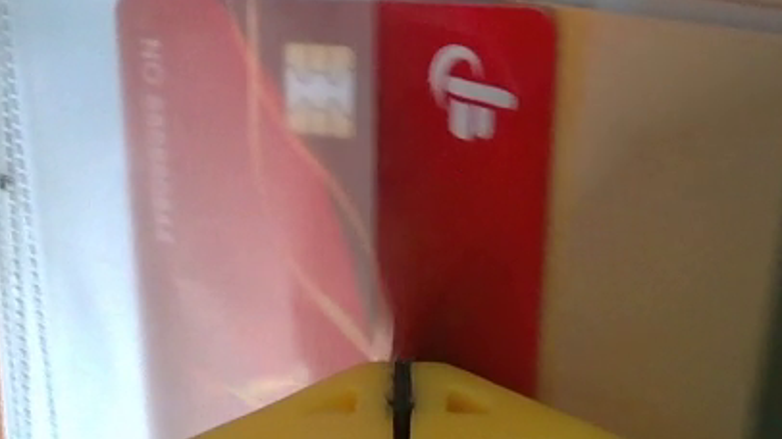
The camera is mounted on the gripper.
**Question:** To avoid crossing, the arm entering from the image's left edge should take which object, the red card at pixel x=343, y=156 or the wallet?
**Answer:** the red card

**Question:** Tracing a straight line with your finger from the red card at pixel x=343, y=156 toward the wallet, do you move right or left?
**Answer:** right

